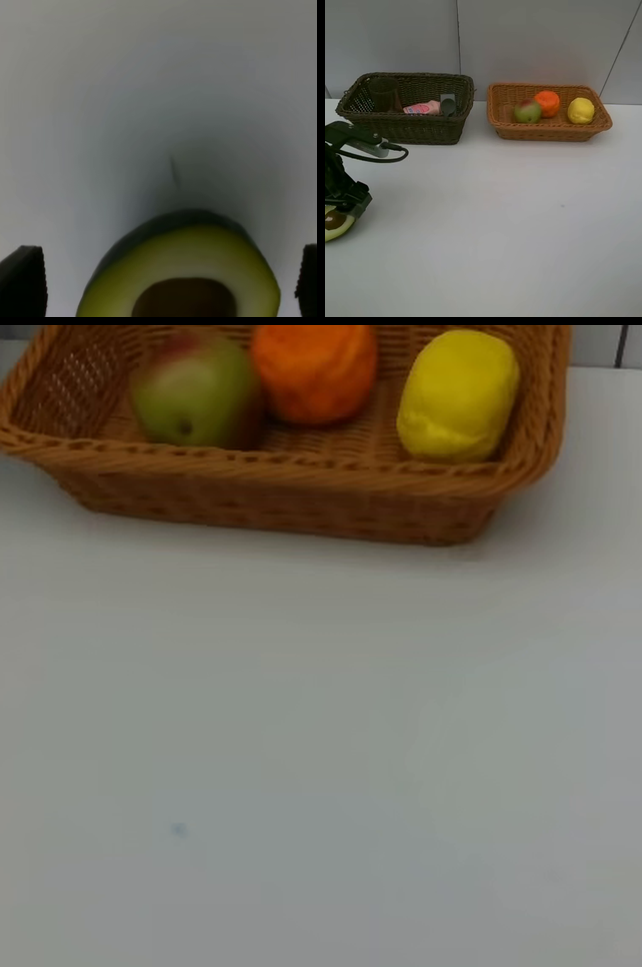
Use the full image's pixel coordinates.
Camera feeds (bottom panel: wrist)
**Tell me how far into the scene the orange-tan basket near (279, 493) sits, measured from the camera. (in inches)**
20.7 inches.

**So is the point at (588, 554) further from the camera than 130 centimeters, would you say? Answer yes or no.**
No.

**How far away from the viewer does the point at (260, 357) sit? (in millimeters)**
578 millimeters.

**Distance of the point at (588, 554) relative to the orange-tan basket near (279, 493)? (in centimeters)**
16.5 centimeters.

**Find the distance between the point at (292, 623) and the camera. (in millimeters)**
521 millimeters.

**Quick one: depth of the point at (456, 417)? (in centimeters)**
53.5 centimeters.

